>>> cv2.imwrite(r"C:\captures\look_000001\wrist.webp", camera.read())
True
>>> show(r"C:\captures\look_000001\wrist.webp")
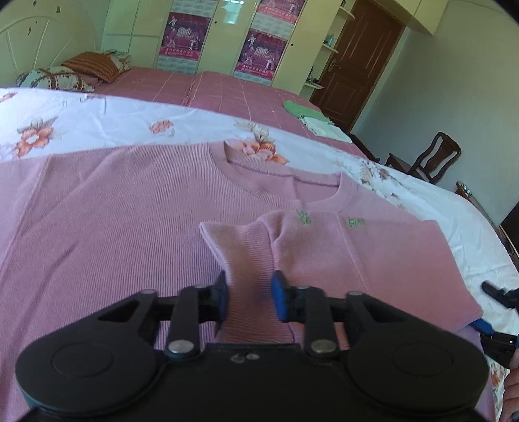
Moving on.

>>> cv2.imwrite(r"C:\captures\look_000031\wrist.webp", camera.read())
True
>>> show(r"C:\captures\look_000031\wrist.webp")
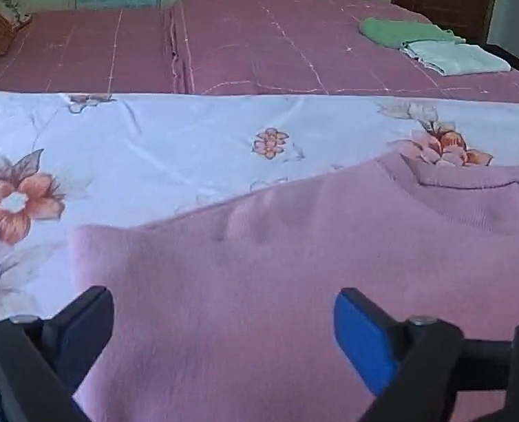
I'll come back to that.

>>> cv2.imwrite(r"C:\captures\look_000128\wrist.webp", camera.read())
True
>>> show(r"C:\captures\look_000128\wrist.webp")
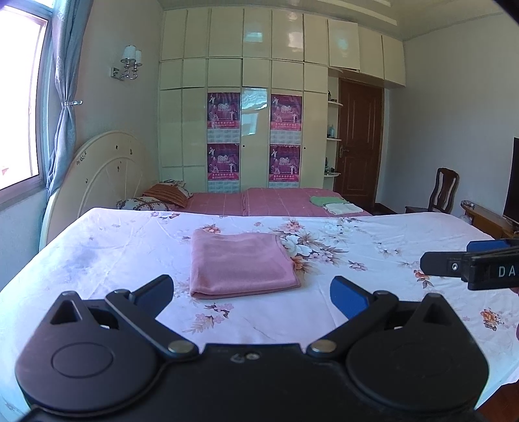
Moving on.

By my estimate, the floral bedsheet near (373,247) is 70 cm from the camera.
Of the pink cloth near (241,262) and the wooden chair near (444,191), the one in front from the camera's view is the pink cloth.
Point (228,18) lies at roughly 212 cm from the camera.
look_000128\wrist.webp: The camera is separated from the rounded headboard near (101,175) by 130 cm.
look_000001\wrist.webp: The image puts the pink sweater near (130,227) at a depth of 15 cm.
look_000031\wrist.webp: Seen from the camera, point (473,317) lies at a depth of 21 cm.
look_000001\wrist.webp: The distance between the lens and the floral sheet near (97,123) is 23 cm.
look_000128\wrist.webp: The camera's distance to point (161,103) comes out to 243 cm.
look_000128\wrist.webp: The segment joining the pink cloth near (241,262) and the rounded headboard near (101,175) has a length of 125 cm.
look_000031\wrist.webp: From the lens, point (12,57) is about 127 cm away.
